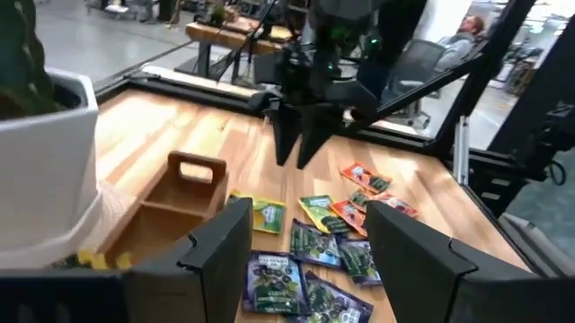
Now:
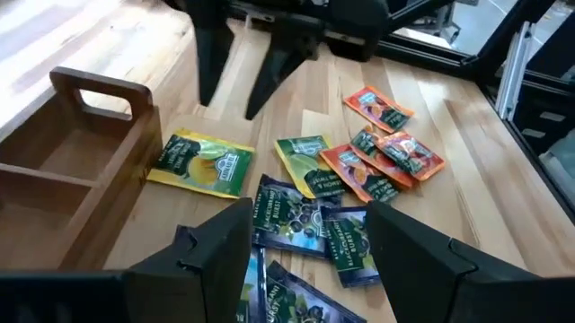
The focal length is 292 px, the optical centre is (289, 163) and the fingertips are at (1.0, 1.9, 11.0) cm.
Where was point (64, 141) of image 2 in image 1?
[166, 196]
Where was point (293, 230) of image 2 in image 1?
[319, 252]
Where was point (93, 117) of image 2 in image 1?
[186, 182]
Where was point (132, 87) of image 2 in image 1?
[217, 161]
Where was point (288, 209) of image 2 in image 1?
[313, 239]
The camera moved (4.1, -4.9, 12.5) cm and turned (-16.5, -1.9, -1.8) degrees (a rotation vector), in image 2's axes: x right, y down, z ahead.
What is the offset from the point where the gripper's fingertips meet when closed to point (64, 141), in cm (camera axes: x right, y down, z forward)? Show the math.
Same point in image 1: (166, 196)
Lens distortion: small
Without the rotation = (166, 196) rotated by (16.5, 1.9, 1.8) degrees = (176, 108)
Disparity in x = 176 - 64 = 112 px
Pixels from centre = 176 - 289 = -113 px
Depth = (focal length * move right - pixels from centre * move ahead) / disparity = (292 * 4.1 - (-113) * 12.5) / 112 = (1197.2 - (-1412.5)) / 112 = 2609.7 / 112 = 23.3 cm
Right of the camera ≈ -18.2 cm
Down from the camera ≈ -1.8 cm
Offset = (right, down, depth) - fingertips = (-18.2, -1.8, 23.3) - (1.0, 1.9, 11.0) = (-19.2, -3.7, 12.3) cm
If I closed now, would that point be between the fingertips? no
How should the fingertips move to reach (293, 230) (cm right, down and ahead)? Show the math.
Same point in image 1: (319, 252)
Lens distortion: small
Without the rotation = (319, 252) rotated by (16.5, 1.9, 1.8) degrees = (326, 166)
Disparity in y = 166 - 230 = -64 px
Pixels from centre = 166 - 163 = 3 px
Depth = (focal length * move down - pixels from centre * move ahead) / disparity = (292 * (-4.9) - 3 * 12.5) / (-64) = (-1430.8 - 37.5) / (-64) = -1468.3 / (-64) = 22.9 cm
Right of the camera = (x - centre x) * depth / focal length = (293 - 289) * 22.9 / 292 = 0.3 cm
Down from the camera = (y - centre y) * depth / focal length = (230 - 163) * 22.9 / 292 = 5.3 cm
Offset = (right, down, depth) - fingertips = (0.3, 5.3, 22.9) - (1.0, 1.9, 11.0) = (-0.7, 3.4, 11.9) cm
If I closed now, would that point be between the fingertips? no
